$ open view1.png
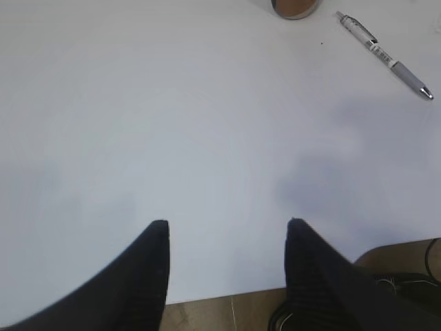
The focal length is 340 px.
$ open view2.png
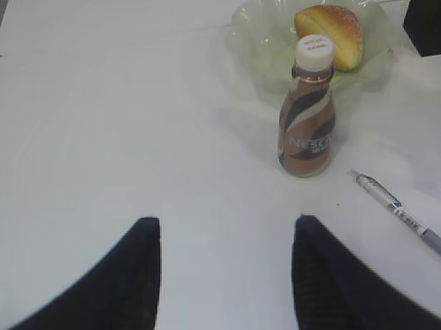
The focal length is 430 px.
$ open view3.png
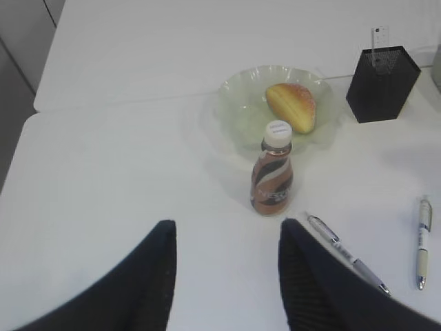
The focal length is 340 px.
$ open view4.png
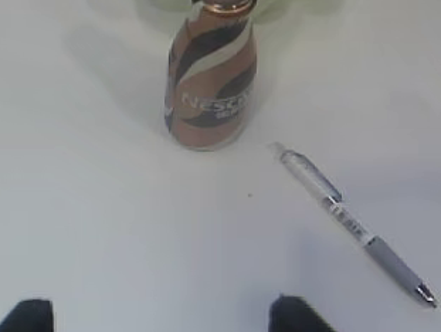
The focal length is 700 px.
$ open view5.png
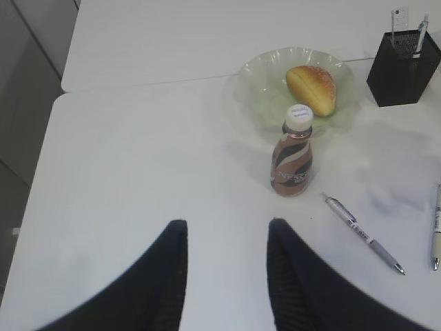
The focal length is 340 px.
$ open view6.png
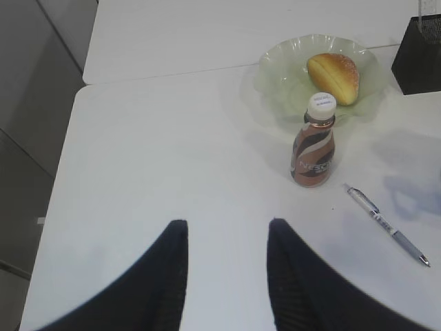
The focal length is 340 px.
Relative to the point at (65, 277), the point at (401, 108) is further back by 9.9 centimetres.
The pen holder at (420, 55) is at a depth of 53.7 centimetres.
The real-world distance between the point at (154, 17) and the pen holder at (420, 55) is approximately 58.0 centimetres.
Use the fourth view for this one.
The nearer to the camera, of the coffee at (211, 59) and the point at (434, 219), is the coffee at (211, 59).
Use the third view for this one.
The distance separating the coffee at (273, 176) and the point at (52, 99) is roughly 50.5 centimetres.
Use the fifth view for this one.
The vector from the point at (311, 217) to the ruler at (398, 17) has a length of 36.5 centimetres.
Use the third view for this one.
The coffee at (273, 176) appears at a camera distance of 42.9 centimetres.
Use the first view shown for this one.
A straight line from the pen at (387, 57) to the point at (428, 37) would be 6.1 centimetres long.
